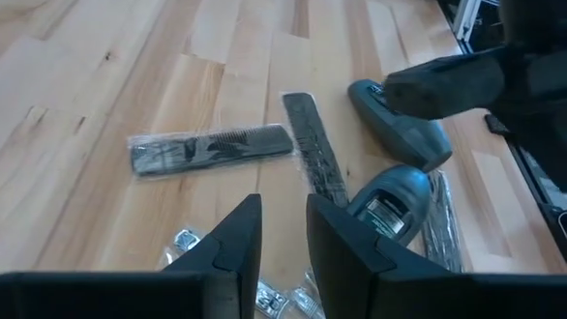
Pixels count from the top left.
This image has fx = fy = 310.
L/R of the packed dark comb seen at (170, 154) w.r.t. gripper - Left.
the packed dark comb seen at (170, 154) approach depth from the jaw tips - 123mm.
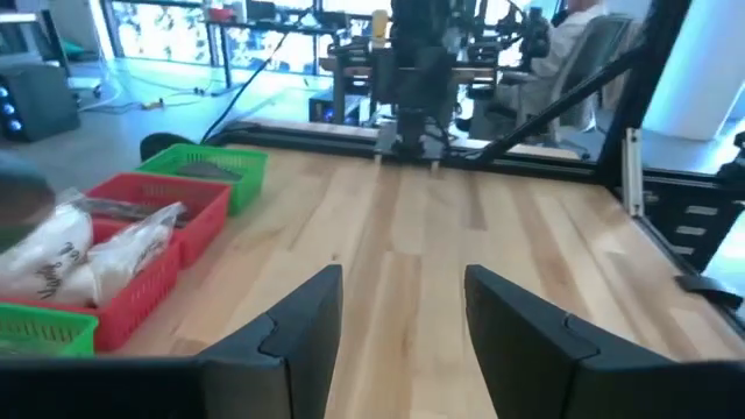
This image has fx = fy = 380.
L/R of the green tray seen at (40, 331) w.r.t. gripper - Left.
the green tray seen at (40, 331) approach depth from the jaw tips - 133mm.
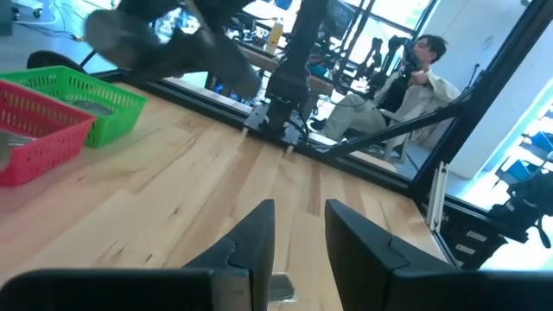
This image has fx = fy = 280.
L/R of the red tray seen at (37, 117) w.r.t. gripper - Left.
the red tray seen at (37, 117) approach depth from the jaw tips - 256mm.
